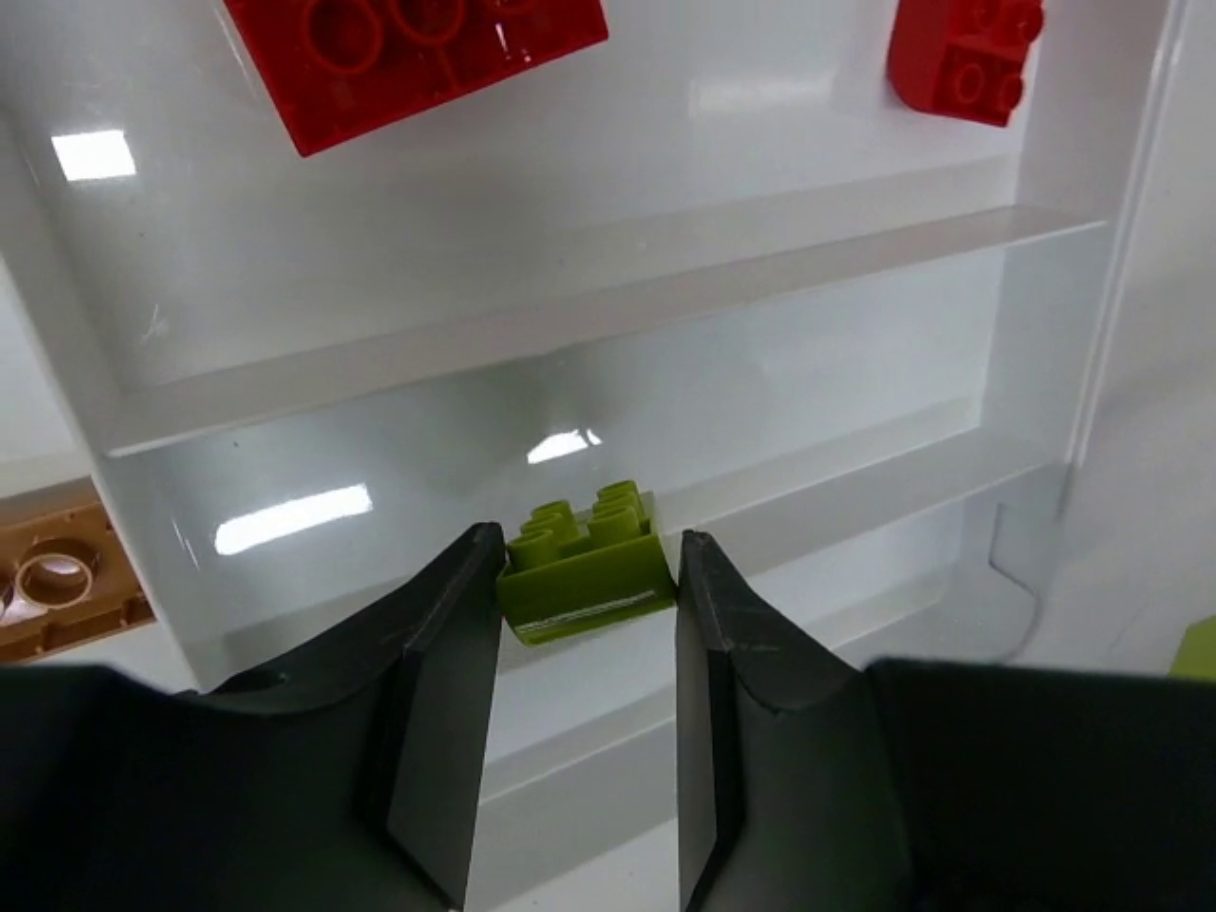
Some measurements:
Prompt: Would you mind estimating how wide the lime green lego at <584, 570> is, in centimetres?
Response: 3.0

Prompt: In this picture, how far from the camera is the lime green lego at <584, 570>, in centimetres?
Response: 13.3

